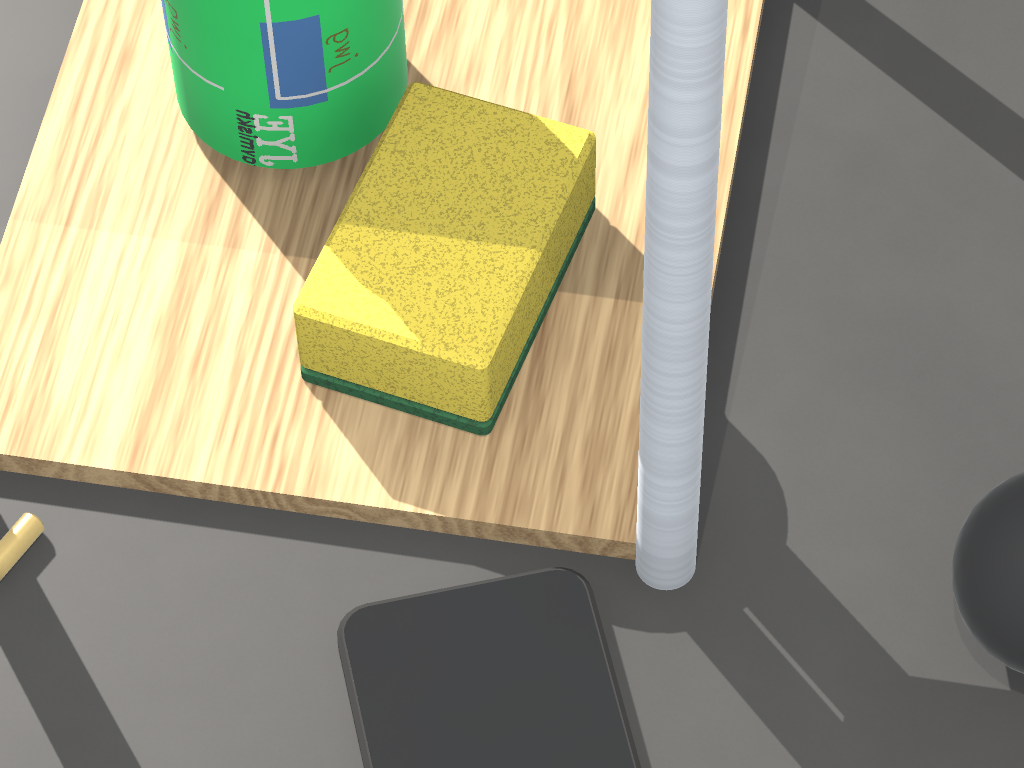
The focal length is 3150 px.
From where this photo was taken, how far away is the sponge at pixel (447, 258)?
approx. 877 millimeters

How far into the scene is the surface at (890, 135), counting from the camera?
approx. 956 millimeters

Report the point-to-point distance between the surface at (81, 22) and the sponge at pixel (447, 258).
approx. 171 millimeters

The surface at (447, 305) is how far from the surface at (1006, 288)?
approx. 172 millimeters

